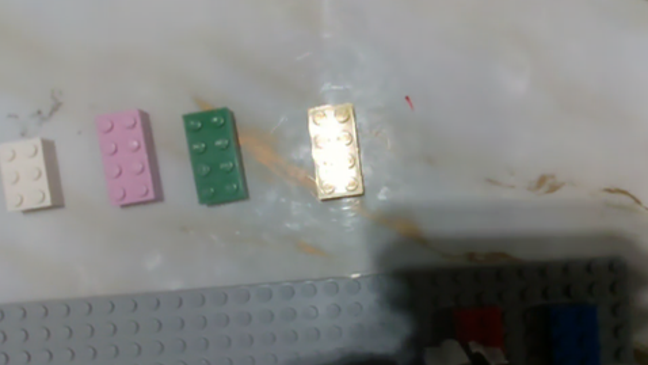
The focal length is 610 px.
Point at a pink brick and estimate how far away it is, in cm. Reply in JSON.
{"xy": [122, 128], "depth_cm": 21.6}
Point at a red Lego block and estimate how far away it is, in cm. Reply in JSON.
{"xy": [477, 320], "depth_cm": 21.9}
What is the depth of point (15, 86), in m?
0.23
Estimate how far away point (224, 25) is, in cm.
22.4
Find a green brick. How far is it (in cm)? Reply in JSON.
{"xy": [209, 125], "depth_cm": 21.6}
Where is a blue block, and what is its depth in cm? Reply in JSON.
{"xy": [574, 326], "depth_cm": 21.5}
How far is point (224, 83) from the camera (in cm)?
22.4
